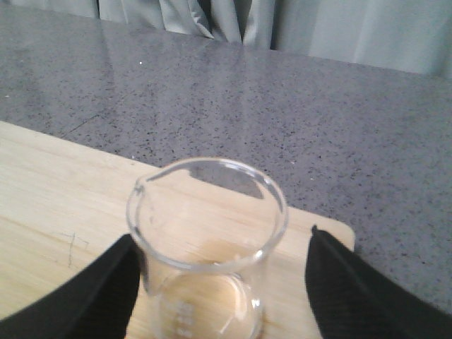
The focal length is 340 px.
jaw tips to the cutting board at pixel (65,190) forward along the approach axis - 8.1 cm.
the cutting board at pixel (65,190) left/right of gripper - Left.
